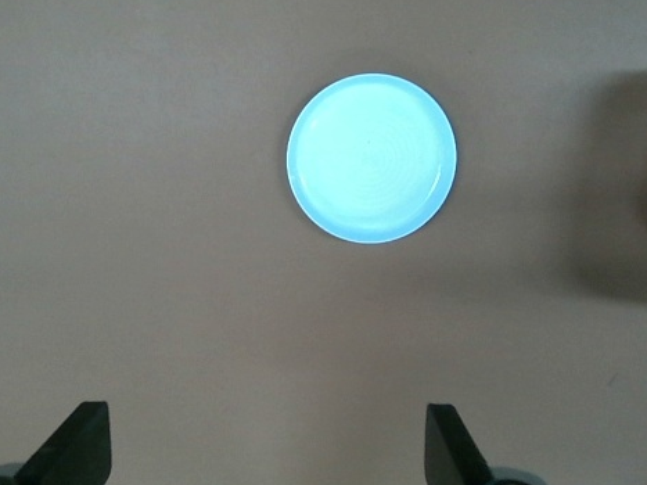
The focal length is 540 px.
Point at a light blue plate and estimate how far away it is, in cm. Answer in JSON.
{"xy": [371, 148], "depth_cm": 60.4}
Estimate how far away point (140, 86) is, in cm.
61.3
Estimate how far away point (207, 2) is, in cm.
59.1
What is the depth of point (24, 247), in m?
0.657
